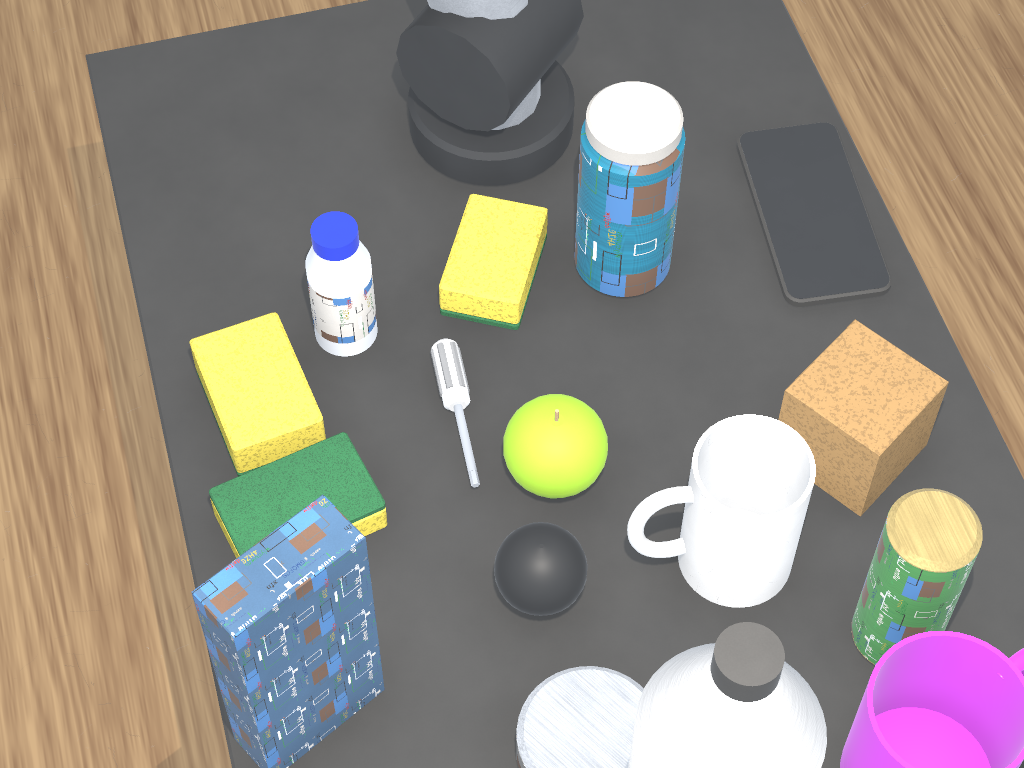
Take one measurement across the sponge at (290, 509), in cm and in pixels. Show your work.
Real size: about 9.6 cm
Endpoints: (227, 537), (370, 476)
Size in pixels = sqrt((370 - 227)^2 + (537 - 476)^2) = 155 px
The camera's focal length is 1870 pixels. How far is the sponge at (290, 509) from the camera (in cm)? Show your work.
Depth = focal length * real size / size in pixels = 1870 * 9.6 / 155 = 115.8 cm
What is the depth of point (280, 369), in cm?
120.4
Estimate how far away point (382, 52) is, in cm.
141.3
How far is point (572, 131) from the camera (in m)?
1.363
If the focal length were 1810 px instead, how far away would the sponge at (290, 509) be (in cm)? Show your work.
Depth = focal length * real size / size in pixels = 1810 * 9.6 / 155 = 112.1 cm
